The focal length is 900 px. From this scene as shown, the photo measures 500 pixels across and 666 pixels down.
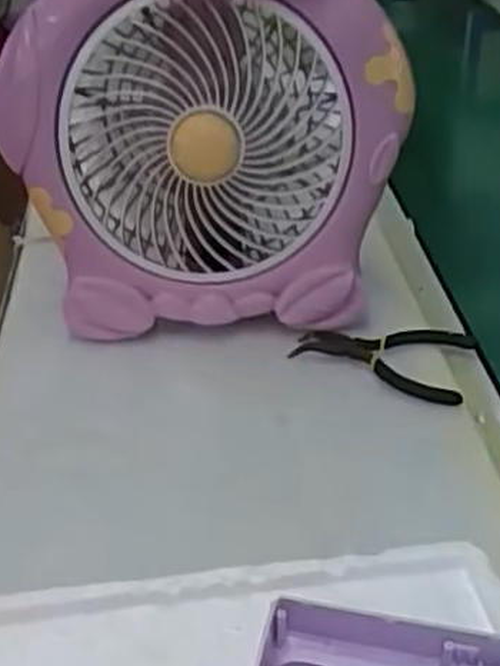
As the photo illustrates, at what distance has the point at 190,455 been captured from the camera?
55.5cm

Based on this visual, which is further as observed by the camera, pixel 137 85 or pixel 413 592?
pixel 137 85

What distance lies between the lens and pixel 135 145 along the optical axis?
0.650 metres

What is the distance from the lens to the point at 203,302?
2.061 feet

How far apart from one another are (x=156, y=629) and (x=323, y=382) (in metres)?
0.232

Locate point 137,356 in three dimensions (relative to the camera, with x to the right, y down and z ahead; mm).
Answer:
(-78, 17, 626)

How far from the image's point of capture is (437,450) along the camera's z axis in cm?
53.5

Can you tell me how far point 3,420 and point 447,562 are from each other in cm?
29.1

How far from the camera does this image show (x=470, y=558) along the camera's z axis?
0.432 m

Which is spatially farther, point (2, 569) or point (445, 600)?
point (2, 569)

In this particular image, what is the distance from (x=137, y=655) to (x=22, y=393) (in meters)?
0.245

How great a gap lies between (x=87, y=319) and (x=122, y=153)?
0.127 m

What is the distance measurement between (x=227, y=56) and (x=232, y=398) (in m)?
0.210

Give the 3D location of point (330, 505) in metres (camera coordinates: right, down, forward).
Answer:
(0.047, 0.099, 0.515)

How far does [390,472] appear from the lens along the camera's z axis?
20.68 inches

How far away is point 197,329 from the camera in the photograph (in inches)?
24.93

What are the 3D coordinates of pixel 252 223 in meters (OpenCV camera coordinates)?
(0.001, -0.073, 0.620)

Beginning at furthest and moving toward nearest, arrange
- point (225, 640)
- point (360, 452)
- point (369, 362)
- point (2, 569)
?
point (369, 362) > point (360, 452) > point (2, 569) > point (225, 640)

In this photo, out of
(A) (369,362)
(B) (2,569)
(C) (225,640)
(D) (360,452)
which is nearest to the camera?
(C) (225,640)

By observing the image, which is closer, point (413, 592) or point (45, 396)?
point (413, 592)

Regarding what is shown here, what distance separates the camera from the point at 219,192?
1.971ft

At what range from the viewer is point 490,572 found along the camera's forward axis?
1.400 feet

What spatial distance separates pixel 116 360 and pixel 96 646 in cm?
26.2
